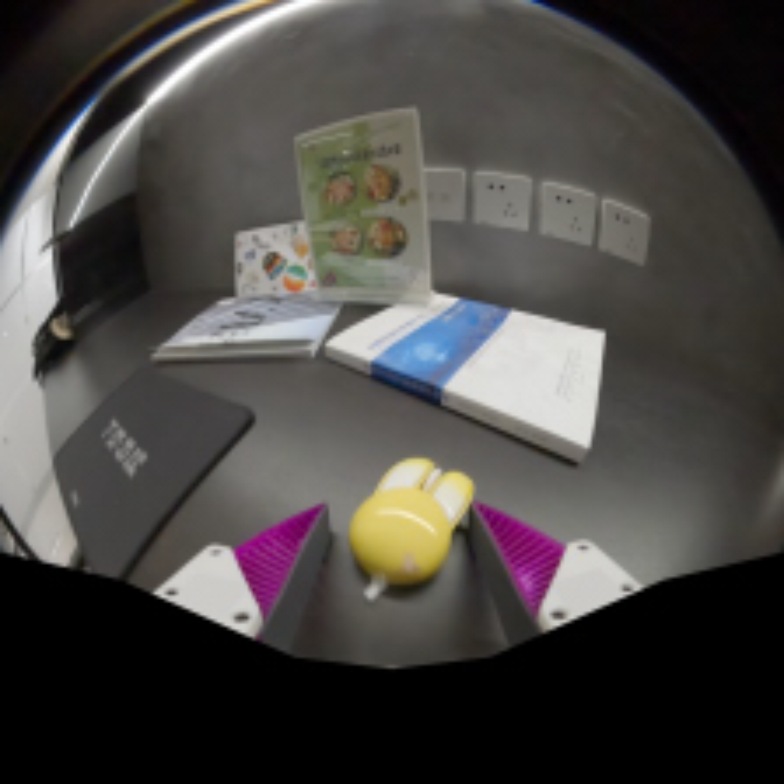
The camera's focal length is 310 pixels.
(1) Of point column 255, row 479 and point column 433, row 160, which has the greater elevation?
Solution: Point column 433, row 160 is higher.
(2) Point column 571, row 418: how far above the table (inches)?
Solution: It's 0.9 inches up.
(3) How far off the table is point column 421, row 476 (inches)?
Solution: Its height is 1.3 inches.
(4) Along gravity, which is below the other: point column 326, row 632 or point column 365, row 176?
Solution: It's point column 326, row 632.
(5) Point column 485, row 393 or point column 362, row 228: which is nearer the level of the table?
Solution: It's point column 485, row 393.
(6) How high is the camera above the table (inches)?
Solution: The camera is at 7.5 inches.
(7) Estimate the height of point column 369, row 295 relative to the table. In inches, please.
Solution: Its height is 1.1 inches.
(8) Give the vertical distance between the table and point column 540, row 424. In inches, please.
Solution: It's 0.9 inches up.
